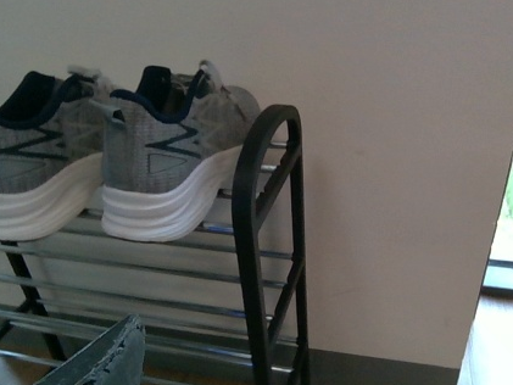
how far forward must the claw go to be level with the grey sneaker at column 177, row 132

11.3 in.

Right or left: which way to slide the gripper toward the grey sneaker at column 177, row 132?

Left.

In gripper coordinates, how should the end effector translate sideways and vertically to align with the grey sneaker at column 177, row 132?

Left by 4.3 in, down by 2.3 in.

